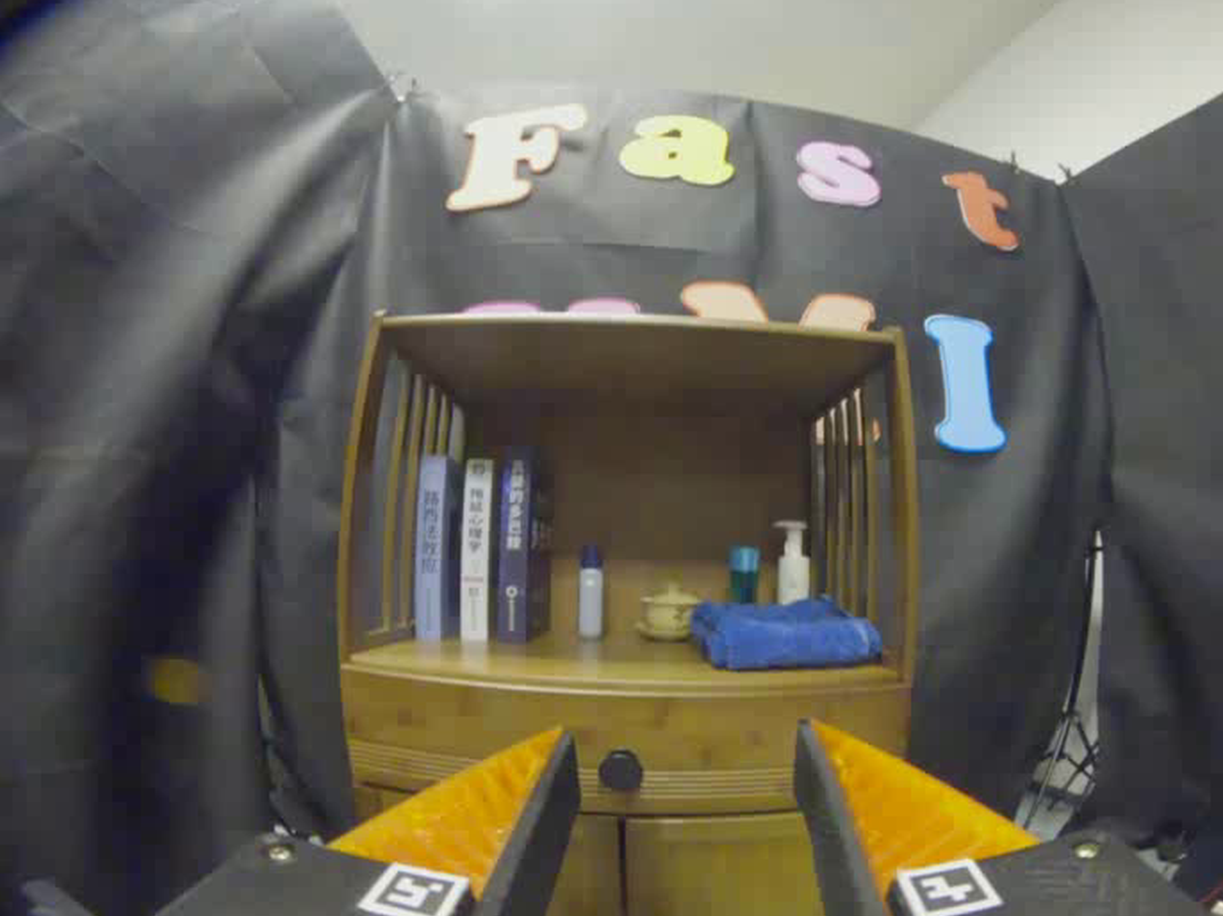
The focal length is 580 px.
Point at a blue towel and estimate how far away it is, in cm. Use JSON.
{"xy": [758, 637], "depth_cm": 56.0}
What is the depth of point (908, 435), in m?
0.560
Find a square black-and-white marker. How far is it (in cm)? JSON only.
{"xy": [418, 895], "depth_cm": 5.8}
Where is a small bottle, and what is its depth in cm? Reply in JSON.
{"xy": [590, 556], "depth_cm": 76.9}
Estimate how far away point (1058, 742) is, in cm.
110.8
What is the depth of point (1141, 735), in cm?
92.0
